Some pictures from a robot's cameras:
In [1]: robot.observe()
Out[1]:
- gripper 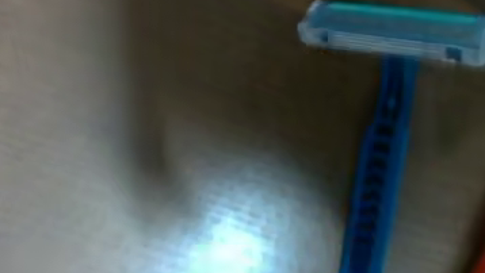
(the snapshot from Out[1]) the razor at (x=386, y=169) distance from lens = 5 inches
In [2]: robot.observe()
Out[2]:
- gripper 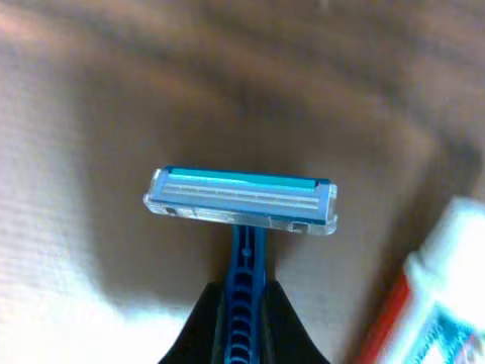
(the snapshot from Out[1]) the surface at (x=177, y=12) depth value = 5 inches
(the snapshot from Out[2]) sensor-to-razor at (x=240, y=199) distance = 3 inches
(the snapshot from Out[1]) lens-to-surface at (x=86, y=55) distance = 5 inches
